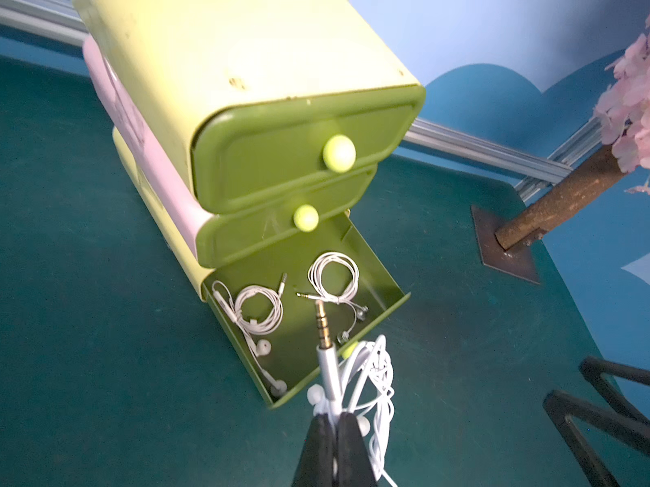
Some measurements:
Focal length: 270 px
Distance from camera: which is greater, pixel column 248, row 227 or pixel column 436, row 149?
The more distant is pixel column 436, row 149.
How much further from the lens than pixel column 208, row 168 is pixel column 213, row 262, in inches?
3.3 inches behind.
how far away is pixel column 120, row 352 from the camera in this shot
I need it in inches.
Approximately 10.2 inches.
